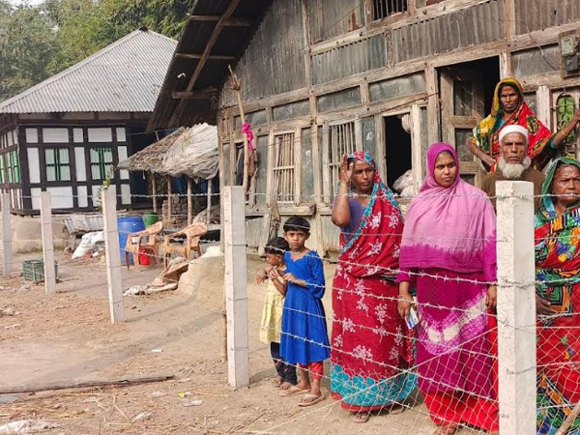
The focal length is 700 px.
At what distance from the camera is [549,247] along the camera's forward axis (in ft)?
12.2

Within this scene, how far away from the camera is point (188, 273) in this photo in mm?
10531

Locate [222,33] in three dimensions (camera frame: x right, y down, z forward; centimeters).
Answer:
(-105, -288, 1095)

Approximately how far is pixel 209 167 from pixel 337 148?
6.81m

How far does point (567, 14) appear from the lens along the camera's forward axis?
6195 millimetres

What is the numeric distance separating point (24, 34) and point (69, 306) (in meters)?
30.1

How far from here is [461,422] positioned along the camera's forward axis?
4.16 meters

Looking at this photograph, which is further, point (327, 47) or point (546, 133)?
point (327, 47)

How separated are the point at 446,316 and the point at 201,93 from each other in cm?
878

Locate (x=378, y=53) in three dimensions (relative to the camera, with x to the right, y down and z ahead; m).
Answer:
(1.11, -2.05, 8.68)

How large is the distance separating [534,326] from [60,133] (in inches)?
752

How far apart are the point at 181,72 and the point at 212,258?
3175 mm

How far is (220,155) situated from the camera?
12.4 m

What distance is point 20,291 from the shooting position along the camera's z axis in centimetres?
1162

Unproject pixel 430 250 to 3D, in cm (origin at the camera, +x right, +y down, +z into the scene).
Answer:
(82, 19, 403)

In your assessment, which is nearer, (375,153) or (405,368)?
(405,368)

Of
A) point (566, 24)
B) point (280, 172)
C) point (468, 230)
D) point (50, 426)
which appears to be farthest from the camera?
point (280, 172)

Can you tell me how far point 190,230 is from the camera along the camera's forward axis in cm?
1232

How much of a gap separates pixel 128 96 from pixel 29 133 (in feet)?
9.58

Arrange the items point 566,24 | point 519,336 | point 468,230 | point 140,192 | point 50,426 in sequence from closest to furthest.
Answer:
point 519,336 < point 468,230 < point 50,426 < point 566,24 < point 140,192

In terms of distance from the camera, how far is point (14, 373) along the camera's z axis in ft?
21.6

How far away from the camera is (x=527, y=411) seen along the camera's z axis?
2.99 meters

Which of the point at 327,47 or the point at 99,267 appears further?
the point at 99,267
